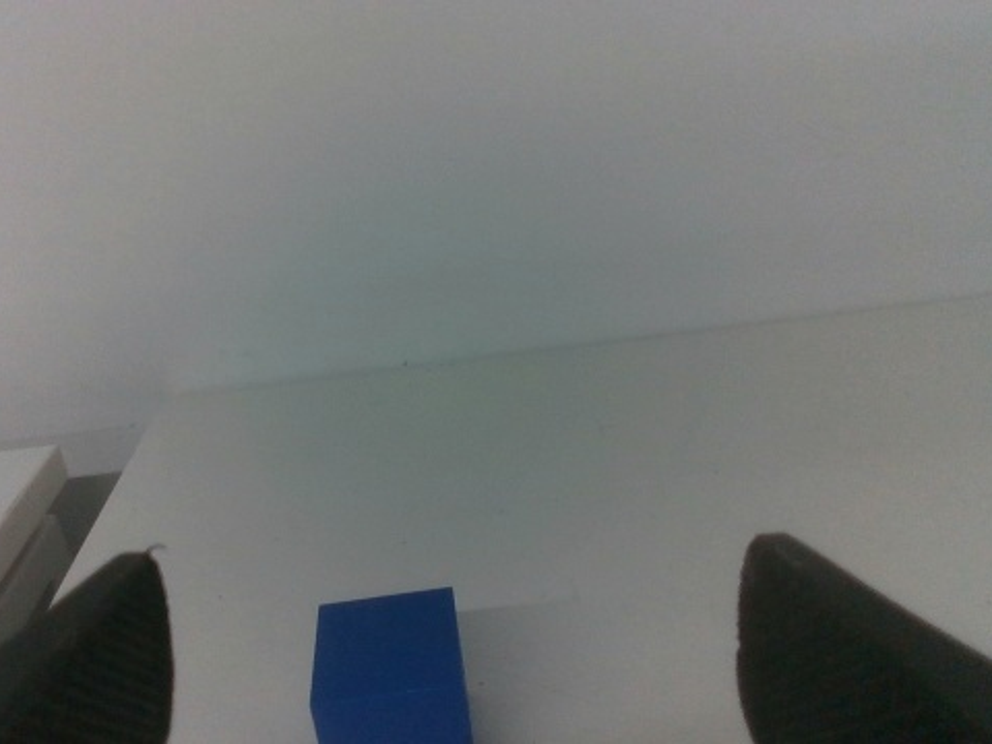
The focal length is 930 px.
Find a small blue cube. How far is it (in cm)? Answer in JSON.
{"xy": [389, 664], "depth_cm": 31.2}
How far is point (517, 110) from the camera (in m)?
0.570
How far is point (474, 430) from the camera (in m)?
0.558
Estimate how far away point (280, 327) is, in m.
0.636
